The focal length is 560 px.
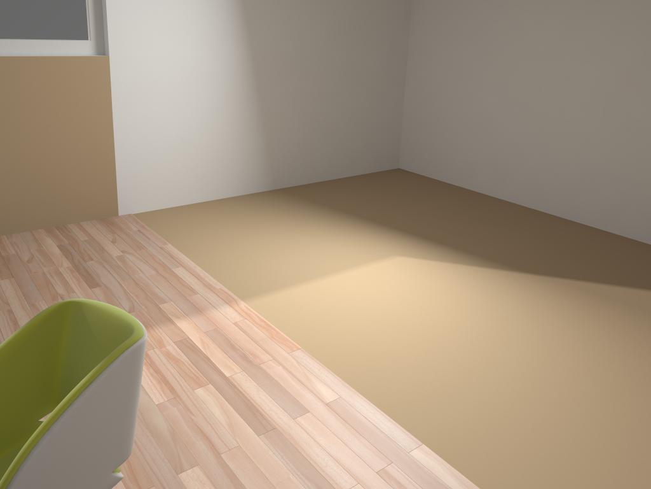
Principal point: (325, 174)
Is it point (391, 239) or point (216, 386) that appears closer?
point (216, 386)

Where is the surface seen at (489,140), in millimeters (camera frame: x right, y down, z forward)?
(1642, -347, 5590)

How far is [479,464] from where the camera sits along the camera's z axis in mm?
2140

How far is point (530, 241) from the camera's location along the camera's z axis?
4.47m

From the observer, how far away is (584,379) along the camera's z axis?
2.70 meters

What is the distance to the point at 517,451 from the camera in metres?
2.22

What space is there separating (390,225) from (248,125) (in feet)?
5.38

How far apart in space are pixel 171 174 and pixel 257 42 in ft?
4.64

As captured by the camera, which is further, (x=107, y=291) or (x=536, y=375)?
(x=107, y=291)

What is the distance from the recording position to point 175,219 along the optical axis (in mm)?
4650

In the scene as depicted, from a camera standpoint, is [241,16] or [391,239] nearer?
[391,239]

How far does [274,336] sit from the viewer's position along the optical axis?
296 centimetres

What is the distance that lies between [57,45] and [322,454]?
349 cm

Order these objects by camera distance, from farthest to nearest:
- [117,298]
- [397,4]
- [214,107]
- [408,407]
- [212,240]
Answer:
[397,4], [214,107], [212,240], [117,298], [408,407]

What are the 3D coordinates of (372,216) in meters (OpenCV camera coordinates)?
(0.41, 0.36, 4.91)

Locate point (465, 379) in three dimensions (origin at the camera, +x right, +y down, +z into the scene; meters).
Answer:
(0.67, 0.97, 2.66)

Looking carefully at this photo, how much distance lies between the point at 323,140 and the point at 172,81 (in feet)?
5.77

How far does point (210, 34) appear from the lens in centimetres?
480

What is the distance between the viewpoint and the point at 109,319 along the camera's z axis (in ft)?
5.04

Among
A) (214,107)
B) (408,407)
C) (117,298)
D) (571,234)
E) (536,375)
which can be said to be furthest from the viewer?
(214,107)

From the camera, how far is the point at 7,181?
4088 millimetres

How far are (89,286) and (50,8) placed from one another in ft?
6.88

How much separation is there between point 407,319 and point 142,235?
2185 millimetres
